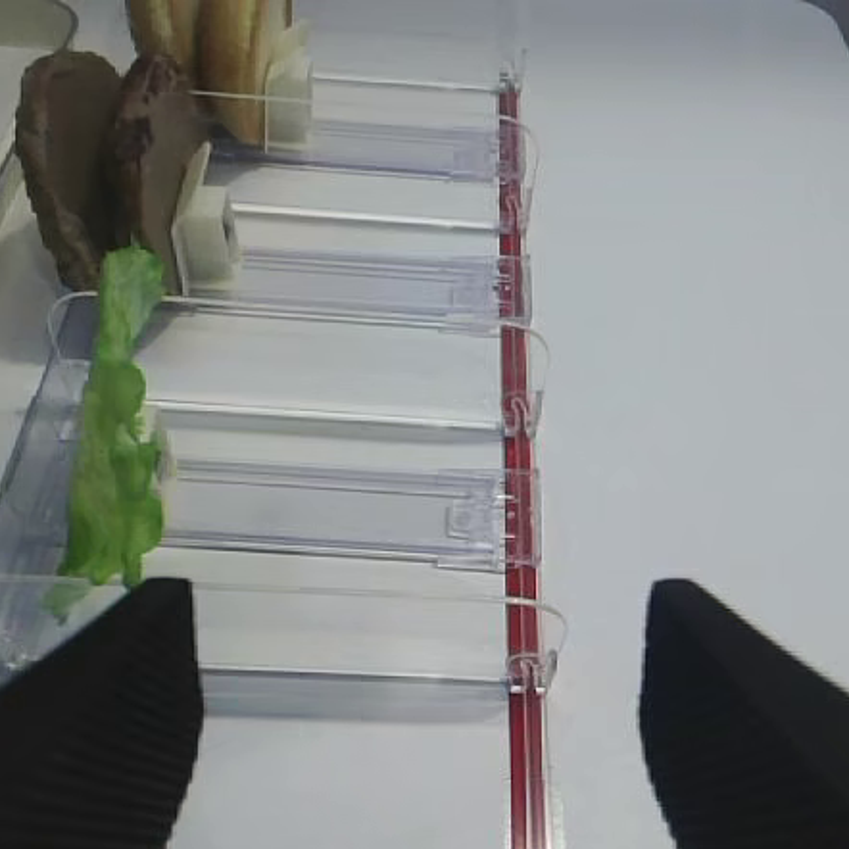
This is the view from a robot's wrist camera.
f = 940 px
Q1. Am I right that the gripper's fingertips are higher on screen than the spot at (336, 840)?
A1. yes

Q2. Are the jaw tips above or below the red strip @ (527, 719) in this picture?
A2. above

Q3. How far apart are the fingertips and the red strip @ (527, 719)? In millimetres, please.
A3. 188

